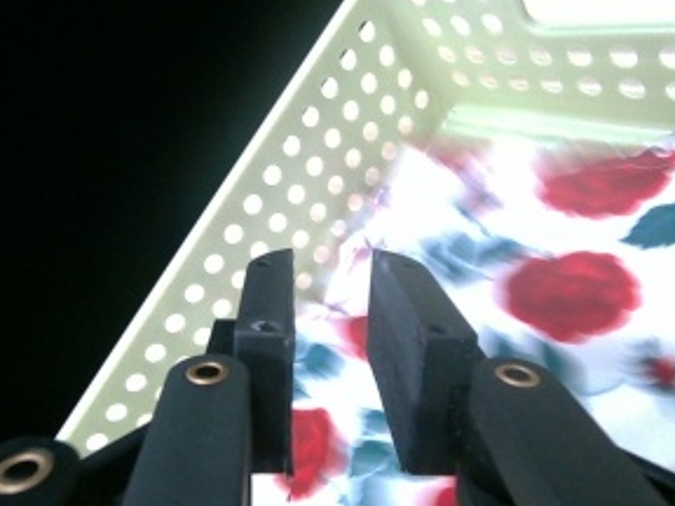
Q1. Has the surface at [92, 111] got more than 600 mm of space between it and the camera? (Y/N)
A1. N

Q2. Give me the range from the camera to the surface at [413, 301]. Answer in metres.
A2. approximately 0.086 m

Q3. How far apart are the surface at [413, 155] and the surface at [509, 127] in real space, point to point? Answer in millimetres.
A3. approximately 46 mm

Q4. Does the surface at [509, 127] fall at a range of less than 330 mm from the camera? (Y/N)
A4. Y

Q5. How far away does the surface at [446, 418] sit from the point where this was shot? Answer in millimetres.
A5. approximately 79 mm

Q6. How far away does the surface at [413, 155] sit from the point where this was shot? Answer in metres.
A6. approximately 0.263 m

